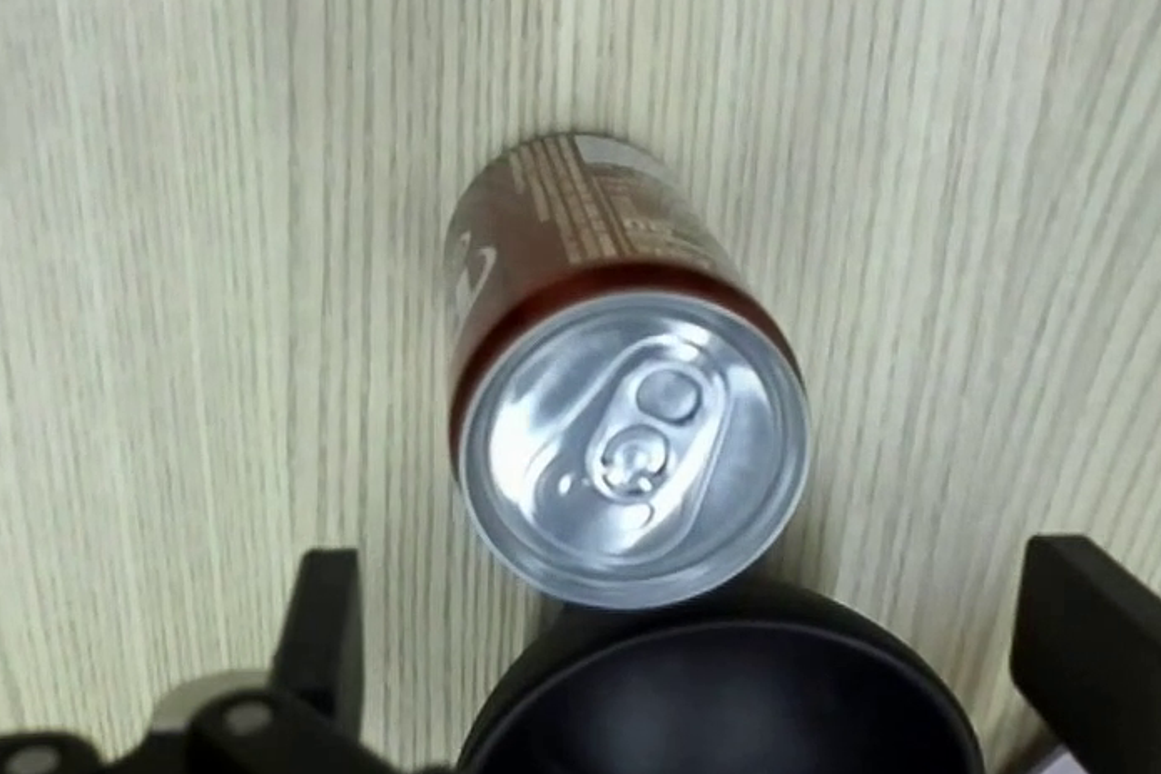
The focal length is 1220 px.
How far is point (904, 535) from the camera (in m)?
0.316
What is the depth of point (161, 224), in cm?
27.6
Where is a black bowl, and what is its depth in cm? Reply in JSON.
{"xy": [727, 721], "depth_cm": 32.0}
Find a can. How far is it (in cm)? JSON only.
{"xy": [623, 370], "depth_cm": 18.0}
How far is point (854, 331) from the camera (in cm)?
29.0
